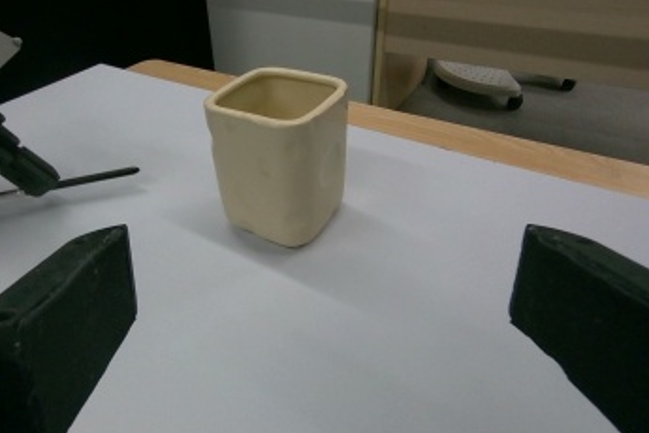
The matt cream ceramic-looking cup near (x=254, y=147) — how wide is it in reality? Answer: 0.095 meters
